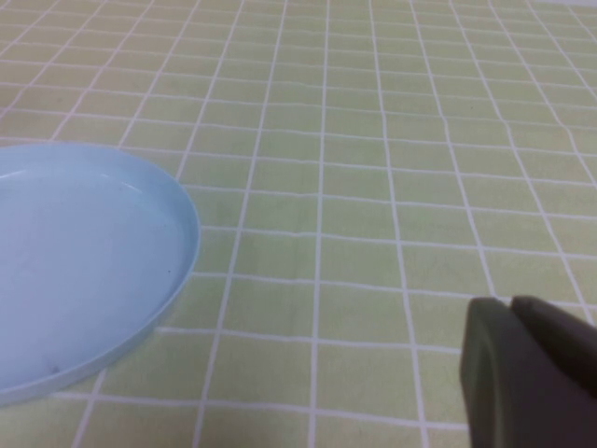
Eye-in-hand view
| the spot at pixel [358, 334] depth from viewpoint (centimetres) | 30 |
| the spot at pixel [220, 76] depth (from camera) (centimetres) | 50 |
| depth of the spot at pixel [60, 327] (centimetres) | 29 |
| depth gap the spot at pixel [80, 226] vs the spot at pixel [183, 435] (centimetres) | 9 |
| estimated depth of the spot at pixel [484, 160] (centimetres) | 43 |
